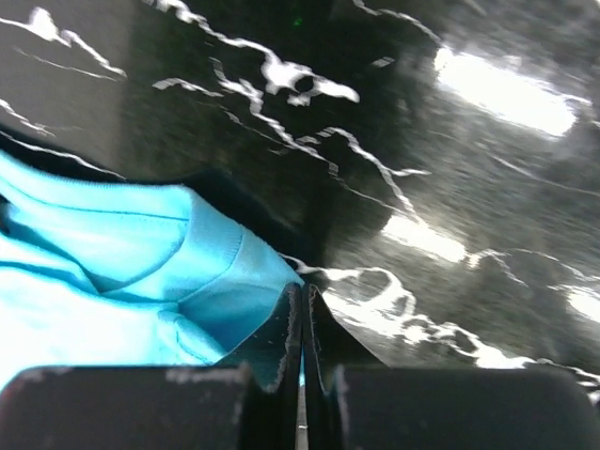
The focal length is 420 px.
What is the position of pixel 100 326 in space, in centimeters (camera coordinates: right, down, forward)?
(-8.4, 4.3, 17.5)

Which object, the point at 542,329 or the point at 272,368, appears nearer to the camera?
the point at 272,368

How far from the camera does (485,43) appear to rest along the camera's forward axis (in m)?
0.11

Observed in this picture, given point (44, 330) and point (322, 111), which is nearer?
point (322, 111)

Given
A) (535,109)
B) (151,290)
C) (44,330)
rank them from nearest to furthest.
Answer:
(535,109) → (151,290) → (44,330)

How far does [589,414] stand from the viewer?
0.102 feet

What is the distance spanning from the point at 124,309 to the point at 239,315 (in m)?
0.05

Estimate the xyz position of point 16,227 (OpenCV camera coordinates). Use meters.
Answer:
(-0.109, 0.001, 0.161)

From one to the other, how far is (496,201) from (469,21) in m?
0.05

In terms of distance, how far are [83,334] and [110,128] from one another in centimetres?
9.5

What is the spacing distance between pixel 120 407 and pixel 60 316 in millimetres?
171

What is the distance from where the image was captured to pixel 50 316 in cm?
17.8

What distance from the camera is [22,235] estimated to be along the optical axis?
16.2 centimetres

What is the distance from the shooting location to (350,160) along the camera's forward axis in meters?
0.13

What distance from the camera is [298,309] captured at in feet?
0.39

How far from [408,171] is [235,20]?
0.07 m

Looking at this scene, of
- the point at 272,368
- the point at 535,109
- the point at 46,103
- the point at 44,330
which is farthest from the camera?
the point at 44,330

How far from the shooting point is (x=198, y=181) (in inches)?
5.65

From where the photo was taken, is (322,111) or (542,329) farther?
(542,329)

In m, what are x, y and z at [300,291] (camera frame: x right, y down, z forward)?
(0.000, 0.022, 0.139)

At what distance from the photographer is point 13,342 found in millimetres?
194

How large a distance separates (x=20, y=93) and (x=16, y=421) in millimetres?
137

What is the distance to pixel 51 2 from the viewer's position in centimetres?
11.9
